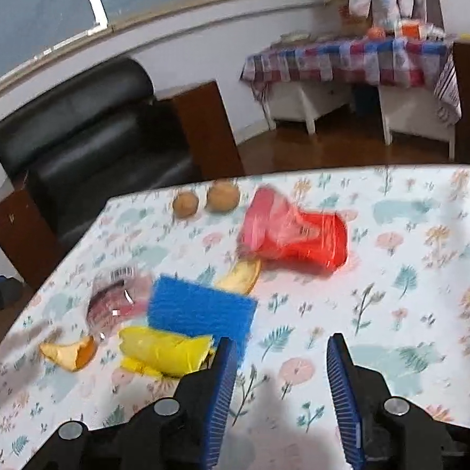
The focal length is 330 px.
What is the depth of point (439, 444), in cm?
6.1
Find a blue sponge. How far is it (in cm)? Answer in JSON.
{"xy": [182, 307], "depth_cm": 23.6}
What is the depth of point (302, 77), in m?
1.56
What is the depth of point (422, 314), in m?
0.21
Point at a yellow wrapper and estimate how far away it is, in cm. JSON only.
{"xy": [171, 353], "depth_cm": 20.5}
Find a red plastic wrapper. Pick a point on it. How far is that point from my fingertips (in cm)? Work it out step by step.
Where the fingertips would meet: at (283, 351), depth ≈ 12.9 cm
Red plastic wrapper: at (277, 225), depth ≈ 29.0 cm
Ahead = object depth − fingertip depth = 29.0 − 12.9 = 16.1 cm
Right of the fingertips ≈ -0.3 cm
Down from the fingertips ≈ -6.8 cm
Straight-line distance = √(ahead² + right² + down²) = √(16.1² + (-0.3)² + (-6.8)²) = 17.5 cm
